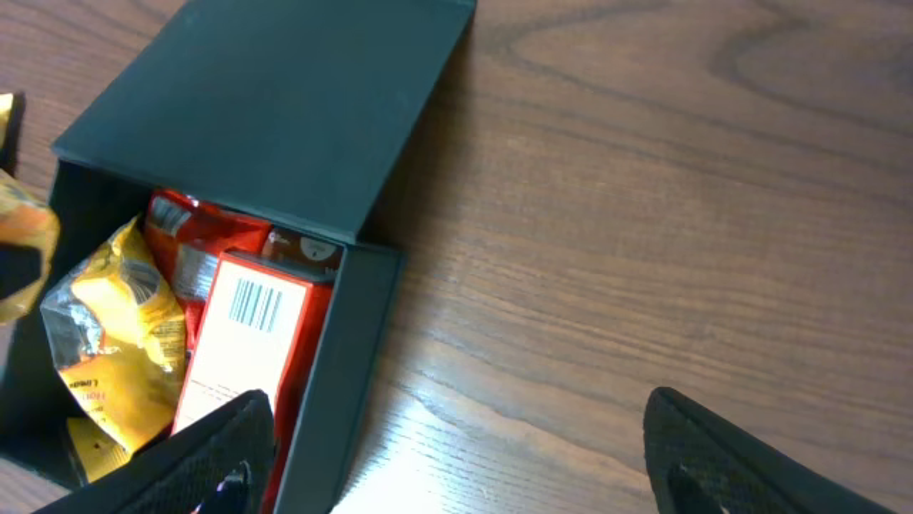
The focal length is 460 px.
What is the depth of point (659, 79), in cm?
27.3
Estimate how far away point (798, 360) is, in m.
0.25
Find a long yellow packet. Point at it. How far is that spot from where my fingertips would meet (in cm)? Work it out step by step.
Where the fingertips would meet: pixel (451, 424), depth ≈ 9.5 cm
Long yellow packet: pixel (111, 314), depth ≈ 26.2 cm
Ahead = object depth − fingertip depth = 26.2 − 9.5 = 16.7 cm
Right of the fingertips ≈ -19.4 cm
Down from the fingertips ≈ 0.0 cm
Straight-line distance = √(ahead² + right² + down²) = √(16.7² + (-19.4)² + 0.0²) = 25.6 cm
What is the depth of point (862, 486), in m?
0.24
